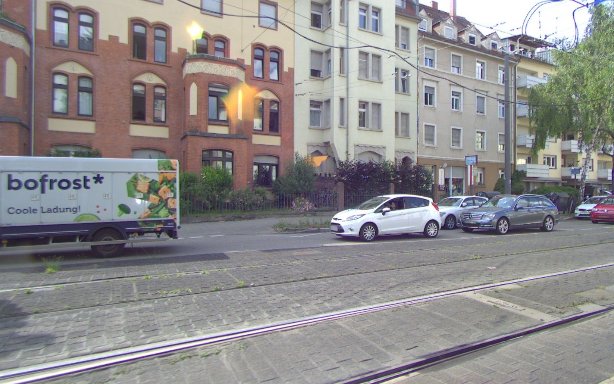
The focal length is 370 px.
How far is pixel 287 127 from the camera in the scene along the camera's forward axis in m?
25.2

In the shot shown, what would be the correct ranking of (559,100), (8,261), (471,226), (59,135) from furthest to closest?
(559,100)
(59,135)
(471,226)
(8,261)

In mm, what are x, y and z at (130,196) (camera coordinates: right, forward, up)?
(-4183, 8911, -99)

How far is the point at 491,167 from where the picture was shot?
34.7 meters

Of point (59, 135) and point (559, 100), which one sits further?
point (559, 100)

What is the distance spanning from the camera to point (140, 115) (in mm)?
25316

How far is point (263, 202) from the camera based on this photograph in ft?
68.8

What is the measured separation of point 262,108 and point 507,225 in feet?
53.1

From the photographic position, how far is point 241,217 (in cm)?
1759

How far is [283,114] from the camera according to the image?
2498 cm

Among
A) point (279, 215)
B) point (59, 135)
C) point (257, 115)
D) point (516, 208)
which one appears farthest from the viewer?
point (257, 115)

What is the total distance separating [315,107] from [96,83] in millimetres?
13566

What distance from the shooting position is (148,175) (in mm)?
9032

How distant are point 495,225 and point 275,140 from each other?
1541cm

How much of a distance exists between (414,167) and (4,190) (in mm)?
19892

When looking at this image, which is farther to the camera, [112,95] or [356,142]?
[356,142]

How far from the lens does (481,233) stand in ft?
37.6

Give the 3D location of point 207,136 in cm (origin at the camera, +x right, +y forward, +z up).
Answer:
(-559, 2083, 303)

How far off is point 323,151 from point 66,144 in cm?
1527

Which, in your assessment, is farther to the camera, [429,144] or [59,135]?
[429,144]

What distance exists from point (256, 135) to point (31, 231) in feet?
55.5

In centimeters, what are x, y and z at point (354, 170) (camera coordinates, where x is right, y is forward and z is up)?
(278, 2108, 119)

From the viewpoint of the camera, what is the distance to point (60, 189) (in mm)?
8364
